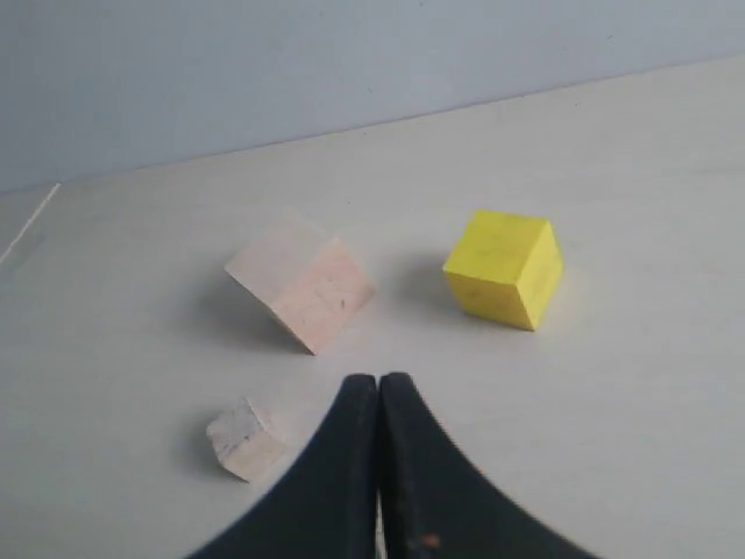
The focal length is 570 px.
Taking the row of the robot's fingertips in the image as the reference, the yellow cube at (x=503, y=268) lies above it.
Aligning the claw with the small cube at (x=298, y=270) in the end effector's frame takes 5.6 cm to the left and 9.8 cm down.
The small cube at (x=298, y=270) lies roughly 34.7 cm from the fingertips.
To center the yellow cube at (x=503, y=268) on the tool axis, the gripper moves 9.5 cm to the right and 7.5 cm down.
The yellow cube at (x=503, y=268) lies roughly 30.0 cm from the fingertips.
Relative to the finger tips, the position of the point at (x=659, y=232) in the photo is higher.
